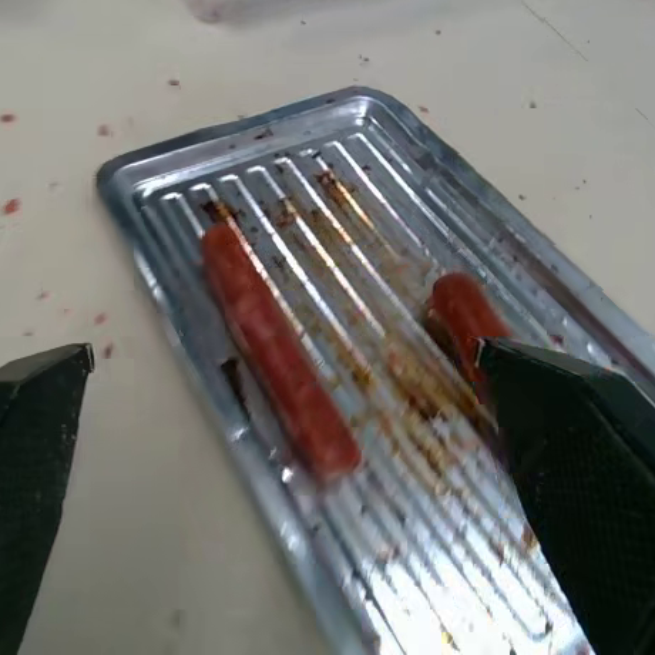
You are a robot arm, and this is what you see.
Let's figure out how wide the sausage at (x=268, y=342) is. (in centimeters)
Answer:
1.9 centimeters wide.
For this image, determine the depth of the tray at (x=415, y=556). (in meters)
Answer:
Maybe 0.166 meters.
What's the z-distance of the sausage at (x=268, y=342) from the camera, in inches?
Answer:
About 7.4 inches.
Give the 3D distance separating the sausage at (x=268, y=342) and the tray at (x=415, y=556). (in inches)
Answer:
That's roughly 3.1 inches.
